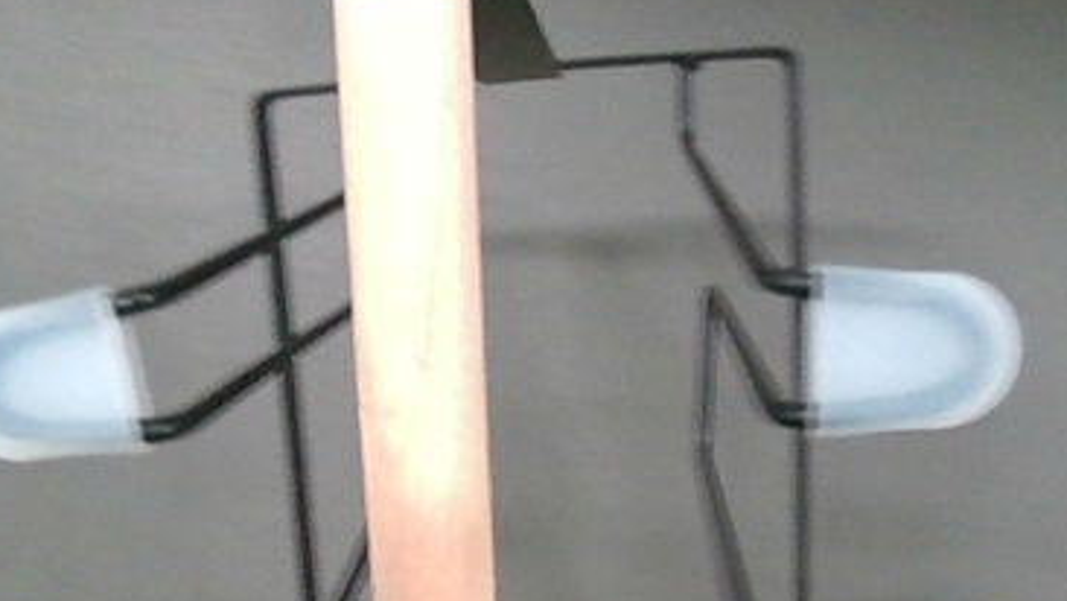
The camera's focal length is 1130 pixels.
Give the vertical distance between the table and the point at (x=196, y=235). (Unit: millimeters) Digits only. 0
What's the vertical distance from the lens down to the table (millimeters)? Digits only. 415
